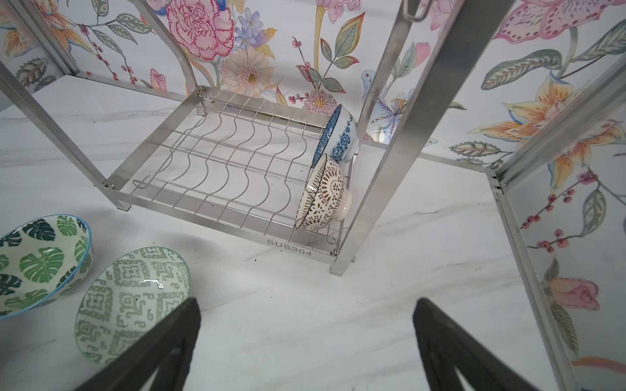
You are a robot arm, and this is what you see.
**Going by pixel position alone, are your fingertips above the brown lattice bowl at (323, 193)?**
nope

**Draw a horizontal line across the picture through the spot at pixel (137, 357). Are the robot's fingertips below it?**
nope

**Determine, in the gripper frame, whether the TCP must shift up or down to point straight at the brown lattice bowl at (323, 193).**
down

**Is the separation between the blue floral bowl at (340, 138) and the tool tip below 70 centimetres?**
yep

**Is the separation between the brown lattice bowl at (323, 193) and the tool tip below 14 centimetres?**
nope

